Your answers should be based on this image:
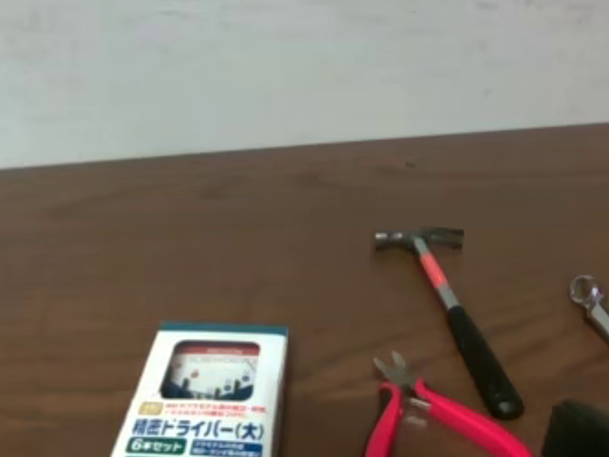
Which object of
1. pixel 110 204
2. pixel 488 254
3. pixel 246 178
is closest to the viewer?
pixel 488 254

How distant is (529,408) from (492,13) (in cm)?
40.3

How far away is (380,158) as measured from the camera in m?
0.597

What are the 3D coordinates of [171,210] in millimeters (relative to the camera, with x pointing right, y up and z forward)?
(-117, 16, 512)

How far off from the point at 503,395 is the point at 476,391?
0.019 m

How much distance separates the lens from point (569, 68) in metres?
0.627

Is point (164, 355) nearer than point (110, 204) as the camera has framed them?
Yes

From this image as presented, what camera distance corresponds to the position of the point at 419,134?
2.096 feet

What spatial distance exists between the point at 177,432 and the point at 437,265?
22.1 cm

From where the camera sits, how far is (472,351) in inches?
13.58

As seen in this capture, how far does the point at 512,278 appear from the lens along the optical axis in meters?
0.424

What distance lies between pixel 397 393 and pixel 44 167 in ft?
1.451

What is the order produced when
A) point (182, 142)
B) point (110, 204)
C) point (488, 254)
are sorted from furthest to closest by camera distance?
point (182, 142)
point (110, 204)
point (488, 254)

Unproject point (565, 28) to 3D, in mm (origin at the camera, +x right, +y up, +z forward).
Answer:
(254, 195, 604)

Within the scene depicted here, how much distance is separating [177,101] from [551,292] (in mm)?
372

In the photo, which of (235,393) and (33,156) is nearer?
(235,393)

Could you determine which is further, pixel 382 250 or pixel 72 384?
pixel 382 250

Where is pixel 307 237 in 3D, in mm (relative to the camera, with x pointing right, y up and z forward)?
(1, -7, 471)

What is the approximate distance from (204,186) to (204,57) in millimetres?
122

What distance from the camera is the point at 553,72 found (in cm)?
62.6

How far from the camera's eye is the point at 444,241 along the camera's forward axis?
461 millimetres

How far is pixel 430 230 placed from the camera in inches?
18.37

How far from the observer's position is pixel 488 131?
25.61 inches
